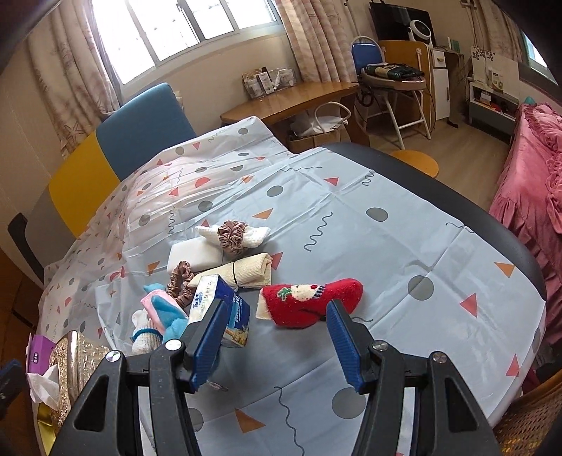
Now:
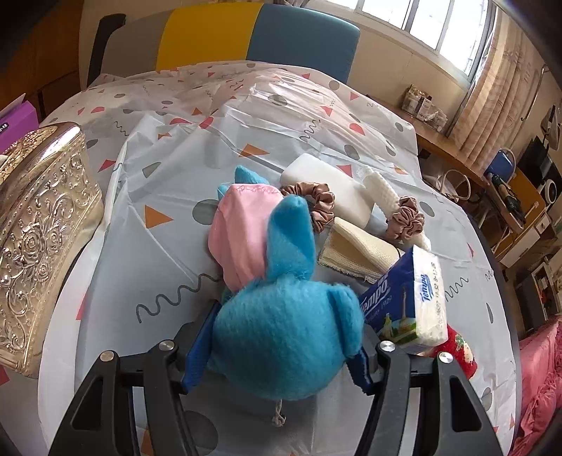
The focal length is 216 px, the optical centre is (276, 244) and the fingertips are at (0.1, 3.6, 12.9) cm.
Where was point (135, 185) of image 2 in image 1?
[118, 332]
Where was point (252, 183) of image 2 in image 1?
[147, 294]
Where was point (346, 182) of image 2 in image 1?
[196, 244]
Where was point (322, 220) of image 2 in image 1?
[187, 285]
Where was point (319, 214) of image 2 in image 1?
[186, 281]
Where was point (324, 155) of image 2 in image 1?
[188, 229]
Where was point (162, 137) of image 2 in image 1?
[112, 294]
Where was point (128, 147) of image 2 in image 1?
[101, 316]
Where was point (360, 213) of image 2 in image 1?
[210, 258]
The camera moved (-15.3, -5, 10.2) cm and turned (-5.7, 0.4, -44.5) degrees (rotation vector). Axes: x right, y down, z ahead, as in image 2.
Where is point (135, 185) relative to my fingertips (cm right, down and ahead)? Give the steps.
Same point in image 1: (118, 332)
Lens distortion: too large to triangulate
Depth by eye ≈ 17.6 cm
Right of the camera ≈ -14.0 cm
Down from the camera ≈ -5.9 cm
Offset = (right, down, depth) - fingertips = (-14.0, -5.9, 17.6) - (0.1, 3.6, 12.9) = (-14.1, -9.5, 4.7) cm
Between the fingers? no
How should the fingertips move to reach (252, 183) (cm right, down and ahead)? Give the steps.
Same point in image 1: (147, 294)
Lens distortion: too large to triangulate
Depth by eye ≈ 14.1 cm
Right of the camera = (x - centre x) * depth / focal length = (252 - 276) * 14.1 / 216 = -1.6 cm
Down from the camera = (y - centre y) * depth / focal length = (183 - 244) * 14.1 / 216 = -4.0 cm
Offset = (right, down, depth) - fingertips = (-1.6, -4.0, 14.1) - (0.1, 3.6, 12.9) = (-1.7, -7.6, 1.2) cm
Between the fingers? no
